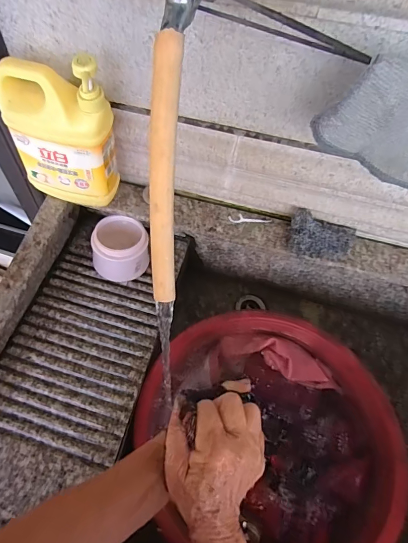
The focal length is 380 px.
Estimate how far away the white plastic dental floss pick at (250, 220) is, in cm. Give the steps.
Endpoints: (228, 220), (270, 219)
Real size: about 6.8 cm
Size in pixels = sqrt((270 - 228)^2 + (220 - 219)^2) = 42 px
Distance from the camera = focal length * real size / size in pixels = 380 * 6.8 / 42 = 61.5 cm
